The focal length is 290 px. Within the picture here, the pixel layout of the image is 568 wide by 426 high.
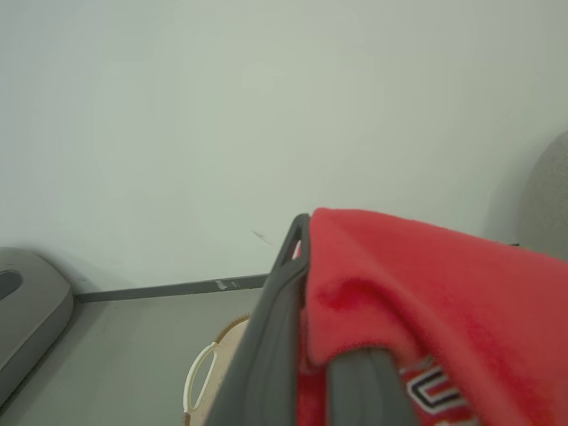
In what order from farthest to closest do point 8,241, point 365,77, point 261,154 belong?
point 8,241, point 261,154, point 365,77

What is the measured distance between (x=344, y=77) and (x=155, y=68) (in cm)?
32.1

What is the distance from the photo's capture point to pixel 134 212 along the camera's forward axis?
2.393 ft

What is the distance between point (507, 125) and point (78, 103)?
77.4 cm

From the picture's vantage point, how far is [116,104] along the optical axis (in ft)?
1.831

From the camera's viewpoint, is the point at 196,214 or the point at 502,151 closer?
the point at 502,151

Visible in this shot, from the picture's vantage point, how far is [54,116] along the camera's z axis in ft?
1.974

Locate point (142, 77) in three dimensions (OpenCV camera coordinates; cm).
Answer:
(-24.8, -23.9, 51.5)

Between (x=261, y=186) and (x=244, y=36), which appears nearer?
(x=244, y=36)

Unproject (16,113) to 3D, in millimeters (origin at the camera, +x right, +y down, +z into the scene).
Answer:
(-569, -212, 617)

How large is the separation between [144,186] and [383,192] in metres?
0.520

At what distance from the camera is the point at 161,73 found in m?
0.504

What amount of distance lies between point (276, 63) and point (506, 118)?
0.373 m

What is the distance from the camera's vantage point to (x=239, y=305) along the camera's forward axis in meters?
0.792

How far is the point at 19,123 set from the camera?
63.2 cm

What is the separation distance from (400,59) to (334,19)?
113 mm

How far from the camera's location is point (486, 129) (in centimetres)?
44.8

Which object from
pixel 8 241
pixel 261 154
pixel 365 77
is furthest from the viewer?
pixel 8 241

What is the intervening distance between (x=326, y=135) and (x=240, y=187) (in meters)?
0.216

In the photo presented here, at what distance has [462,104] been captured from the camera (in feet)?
1.424

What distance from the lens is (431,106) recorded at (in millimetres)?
445

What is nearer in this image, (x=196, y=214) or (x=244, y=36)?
(x=244, y=36)

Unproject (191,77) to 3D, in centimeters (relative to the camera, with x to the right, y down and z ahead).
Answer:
(-15.6, -23.2, 49.7)
